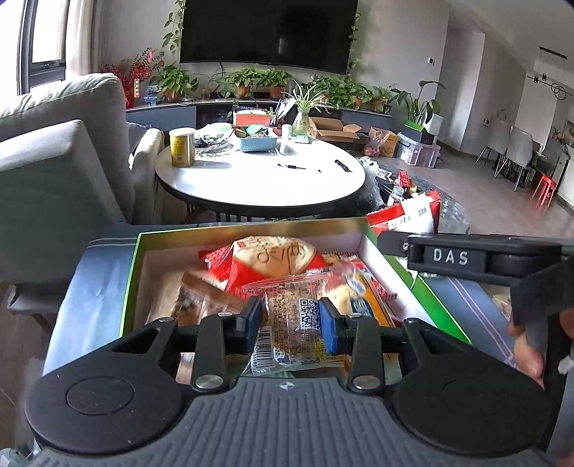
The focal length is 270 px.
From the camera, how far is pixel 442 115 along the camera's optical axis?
3.24 meters

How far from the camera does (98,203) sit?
379 millimetres

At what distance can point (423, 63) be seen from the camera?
2.42 metres

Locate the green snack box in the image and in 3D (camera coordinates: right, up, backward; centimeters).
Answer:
(137,259), at (-14.2, -1.8, -22.7)

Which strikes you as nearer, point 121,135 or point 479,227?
point 121,135

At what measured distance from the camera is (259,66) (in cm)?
203.4

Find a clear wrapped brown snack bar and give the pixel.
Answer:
(292, 323)

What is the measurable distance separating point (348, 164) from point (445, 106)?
11.356 feet

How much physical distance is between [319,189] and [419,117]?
2.59 metres

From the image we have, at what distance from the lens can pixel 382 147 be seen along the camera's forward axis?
7.981 ft

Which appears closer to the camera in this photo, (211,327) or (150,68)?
(211,327)

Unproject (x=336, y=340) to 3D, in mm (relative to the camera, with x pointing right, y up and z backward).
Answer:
(19, -39, -99)

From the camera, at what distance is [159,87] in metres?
1.73

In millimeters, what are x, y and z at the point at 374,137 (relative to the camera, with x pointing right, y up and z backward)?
(852, 1005, -2400)

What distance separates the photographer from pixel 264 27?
5.865 feet

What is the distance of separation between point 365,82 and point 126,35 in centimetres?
236.8

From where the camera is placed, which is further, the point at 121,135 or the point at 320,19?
the point at 320,19

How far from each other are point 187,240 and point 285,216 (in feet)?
1.37

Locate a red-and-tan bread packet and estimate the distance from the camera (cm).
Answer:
(273, 257), 23.4 cm

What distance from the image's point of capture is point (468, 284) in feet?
1.11
